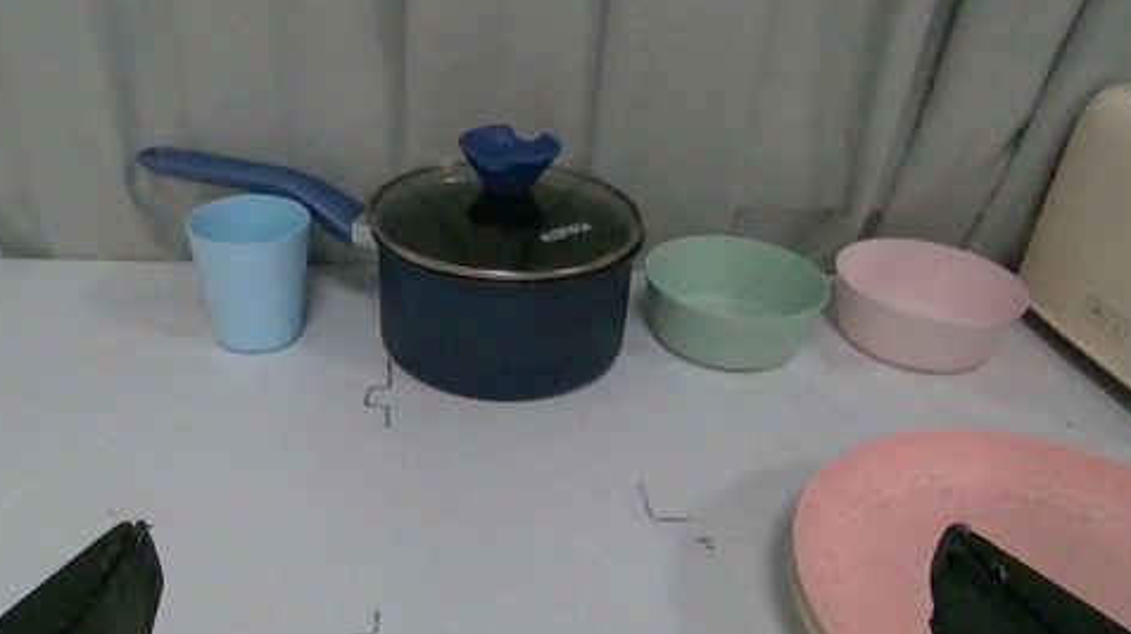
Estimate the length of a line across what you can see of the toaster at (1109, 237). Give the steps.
Real span ~ 18.4 cm
Endpoints: (1109, 89), (1109, 376)
Span in pixels = 376 - 89 = 287 px
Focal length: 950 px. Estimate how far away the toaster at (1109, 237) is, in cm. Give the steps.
Distance = focal length * real span / span in pixels = 950 * 18.4 / 287 = 60.9 cm
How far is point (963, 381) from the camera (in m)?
0.60
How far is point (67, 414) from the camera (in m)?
0.56
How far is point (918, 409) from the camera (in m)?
0.57
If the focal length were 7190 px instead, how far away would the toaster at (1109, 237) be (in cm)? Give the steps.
Distance = focal length * real span / span in pixels = 7190 * 18.4 / 287 = 461.0 cm
